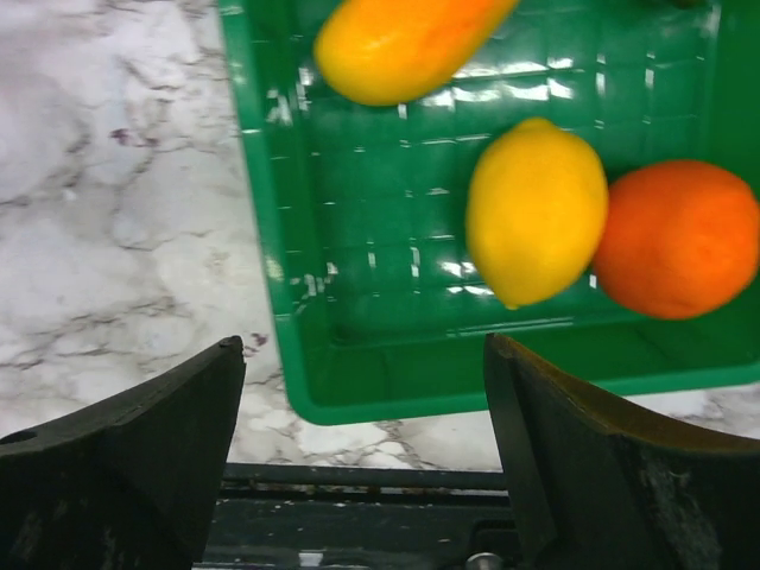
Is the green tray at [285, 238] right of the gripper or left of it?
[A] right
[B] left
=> B
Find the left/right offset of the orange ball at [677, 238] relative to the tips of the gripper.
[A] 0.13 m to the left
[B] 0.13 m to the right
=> B
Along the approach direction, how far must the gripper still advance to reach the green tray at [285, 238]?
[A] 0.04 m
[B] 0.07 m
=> B
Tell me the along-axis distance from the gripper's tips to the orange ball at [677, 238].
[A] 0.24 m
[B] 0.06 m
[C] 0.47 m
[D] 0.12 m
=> B
